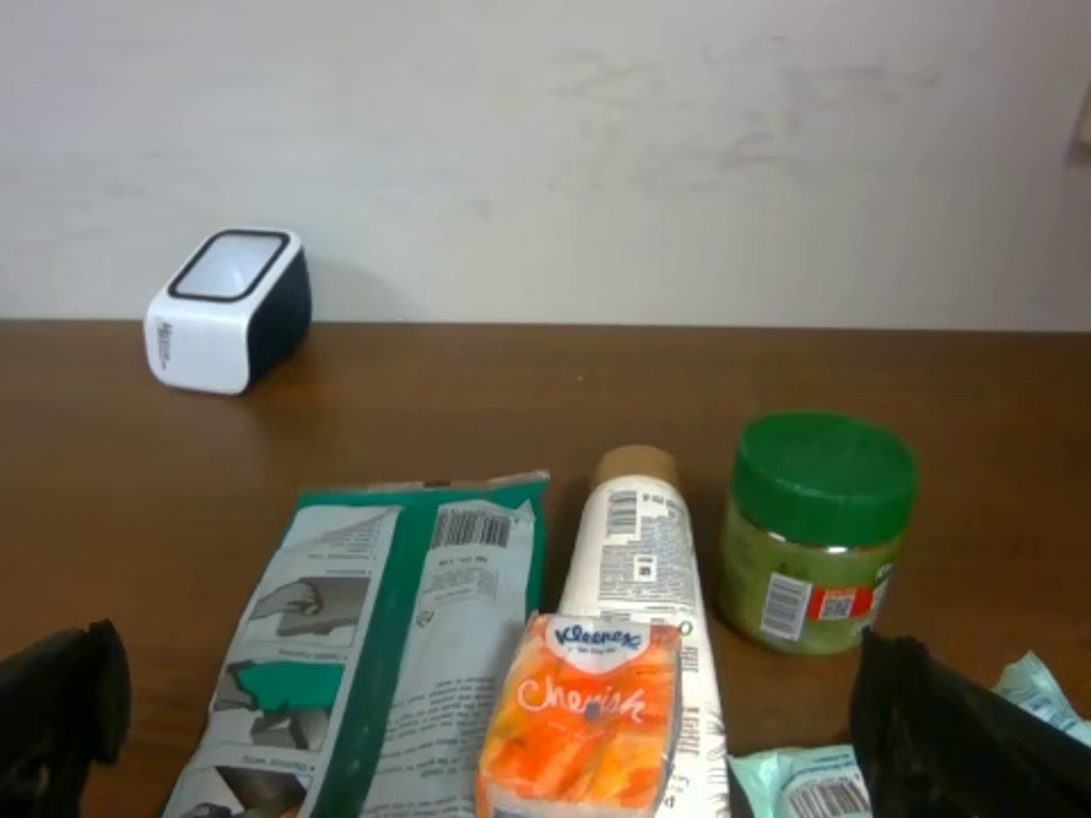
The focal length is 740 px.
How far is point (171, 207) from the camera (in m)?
0.621
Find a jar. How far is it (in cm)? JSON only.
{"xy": [821, 503], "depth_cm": 26.7}
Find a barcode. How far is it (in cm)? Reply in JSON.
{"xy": [785, 603], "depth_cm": 29.4}
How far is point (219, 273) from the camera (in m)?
0.552
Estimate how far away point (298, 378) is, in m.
0.559
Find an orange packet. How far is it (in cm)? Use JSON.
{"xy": [583, 725], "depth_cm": 22.0}
